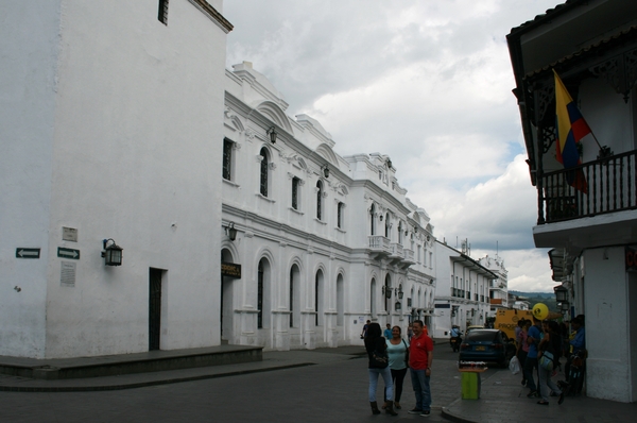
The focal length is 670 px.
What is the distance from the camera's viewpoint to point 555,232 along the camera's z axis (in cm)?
1338

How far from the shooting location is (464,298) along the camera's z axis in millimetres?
71500

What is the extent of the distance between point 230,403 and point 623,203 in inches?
317

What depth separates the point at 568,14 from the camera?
13852 millimetres

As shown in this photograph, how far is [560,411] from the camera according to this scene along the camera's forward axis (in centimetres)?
1201

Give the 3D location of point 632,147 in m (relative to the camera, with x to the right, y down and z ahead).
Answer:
(6.11, -1.25, 13.08)

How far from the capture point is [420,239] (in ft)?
194

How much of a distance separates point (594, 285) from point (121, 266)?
11412 millimetres

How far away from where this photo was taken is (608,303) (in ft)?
44.2

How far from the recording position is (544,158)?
19.0 metres

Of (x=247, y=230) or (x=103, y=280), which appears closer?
(x=103, y=280)

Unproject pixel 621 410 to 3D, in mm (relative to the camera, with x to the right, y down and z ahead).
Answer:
(5429, 3566, 12023)

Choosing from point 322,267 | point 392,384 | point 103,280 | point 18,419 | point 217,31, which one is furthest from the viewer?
point 322,267

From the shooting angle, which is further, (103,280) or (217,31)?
(217,31)

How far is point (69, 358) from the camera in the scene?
15.5m

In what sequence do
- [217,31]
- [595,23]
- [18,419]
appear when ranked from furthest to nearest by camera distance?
[217,31] > [595,23] > [18,419]

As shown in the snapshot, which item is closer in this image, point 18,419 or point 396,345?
point 18,419

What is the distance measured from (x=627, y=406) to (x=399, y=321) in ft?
120

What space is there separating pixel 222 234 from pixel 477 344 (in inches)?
410

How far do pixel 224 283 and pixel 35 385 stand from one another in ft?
43.8

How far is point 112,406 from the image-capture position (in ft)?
36.1

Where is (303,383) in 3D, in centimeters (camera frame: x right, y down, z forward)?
(-38, 424, 1659)

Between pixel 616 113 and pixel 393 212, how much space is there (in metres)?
33.9
